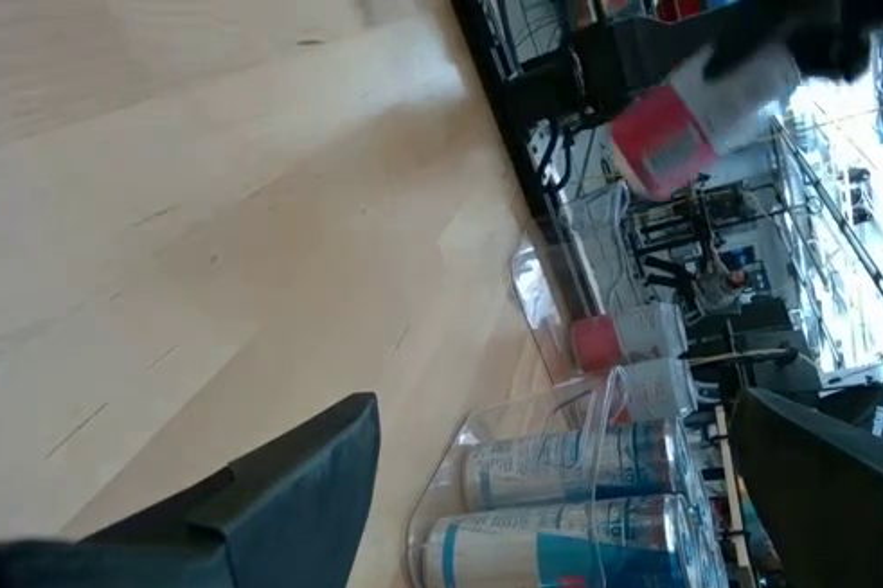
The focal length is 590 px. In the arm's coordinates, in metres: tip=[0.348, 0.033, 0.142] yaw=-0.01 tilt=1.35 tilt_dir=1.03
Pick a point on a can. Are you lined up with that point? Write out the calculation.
Can: at (527, 470)
Where the gripper would land if lowered straight down: (39, 514)
Error right in the image ≈ 0.213 m
Error up in the image ≈ 0.083 m
Image right, in the arm's axes = (cos(yaw), sin(yaw)) = (cos(-0.01), sin(-0.01)) = (1.000, -0.010)
Image up, in the arm's axes = (-sin(yaw), cos(yaw)) = (0.010, 1.000)
Move = error right × image right + error up × image up = 0.213 × (1.000, -0.010) + 0.083 × (0.010, 1.000) = (0.214, 0.081) m
Goal = tip + move = (0.348, 0.033) + (0.214, 0.081) = (0.562, 0.114) m
Distance to move = √(0.214² + 0.081²) = 0.229 m
Lined up (within 0.02 m)? 0.229 ≥ 0.02, so no
